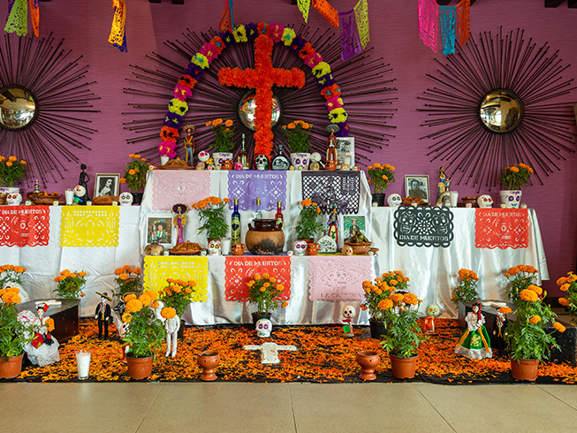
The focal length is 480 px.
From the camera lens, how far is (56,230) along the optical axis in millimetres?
4594

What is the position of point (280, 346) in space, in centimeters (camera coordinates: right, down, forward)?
(-6, 95, 347)

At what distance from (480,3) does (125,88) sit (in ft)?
13.6

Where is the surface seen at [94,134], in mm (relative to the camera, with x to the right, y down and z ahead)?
(-2171, -916, 5200)

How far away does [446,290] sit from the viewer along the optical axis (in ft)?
15.8

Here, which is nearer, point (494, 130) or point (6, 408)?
point (6, 408)

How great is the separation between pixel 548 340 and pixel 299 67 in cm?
372

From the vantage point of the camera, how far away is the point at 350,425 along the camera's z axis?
2.29 m

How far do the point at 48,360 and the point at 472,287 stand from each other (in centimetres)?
366

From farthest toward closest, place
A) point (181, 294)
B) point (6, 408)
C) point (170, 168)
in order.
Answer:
point (170, 168) → point (181, 294) → point (6, 408)

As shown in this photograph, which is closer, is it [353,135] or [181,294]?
[181,294]

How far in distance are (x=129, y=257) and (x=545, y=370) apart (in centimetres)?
359

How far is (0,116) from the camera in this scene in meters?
5.06

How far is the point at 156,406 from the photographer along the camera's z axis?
8.07 ft

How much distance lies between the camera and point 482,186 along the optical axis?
551 centimetres

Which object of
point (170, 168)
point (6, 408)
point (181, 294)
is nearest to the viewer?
point (6, 408)

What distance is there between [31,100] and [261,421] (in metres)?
4.55

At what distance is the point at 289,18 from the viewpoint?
17.7ft

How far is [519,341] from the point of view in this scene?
2.92m

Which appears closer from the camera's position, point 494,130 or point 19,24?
point 19,24

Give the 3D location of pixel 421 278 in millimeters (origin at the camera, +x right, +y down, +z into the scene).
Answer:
(1300, 613, 4789)

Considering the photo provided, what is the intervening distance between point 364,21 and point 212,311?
311 centimetres

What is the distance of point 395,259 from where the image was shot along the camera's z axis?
4.81 m
